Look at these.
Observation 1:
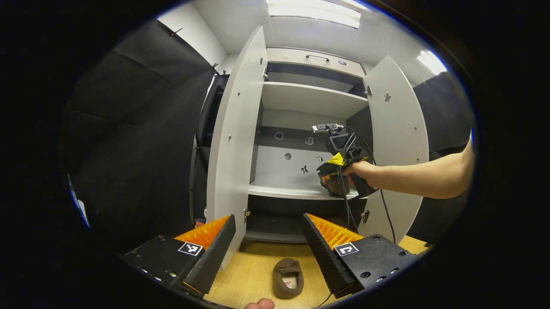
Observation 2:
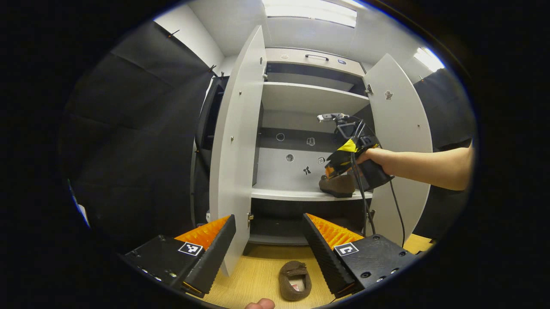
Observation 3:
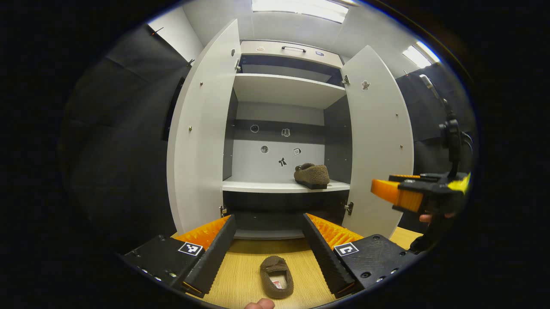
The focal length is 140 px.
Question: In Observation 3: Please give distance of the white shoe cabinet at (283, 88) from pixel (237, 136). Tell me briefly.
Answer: Just about 13.9 inches.

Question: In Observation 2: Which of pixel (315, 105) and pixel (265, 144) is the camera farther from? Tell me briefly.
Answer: Probably pixel (265, 144).

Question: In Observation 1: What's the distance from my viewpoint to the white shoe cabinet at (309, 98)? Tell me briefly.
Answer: Roughly 22.3 inches.

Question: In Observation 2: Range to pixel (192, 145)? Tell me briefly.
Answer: 35.8 inches from the camera.

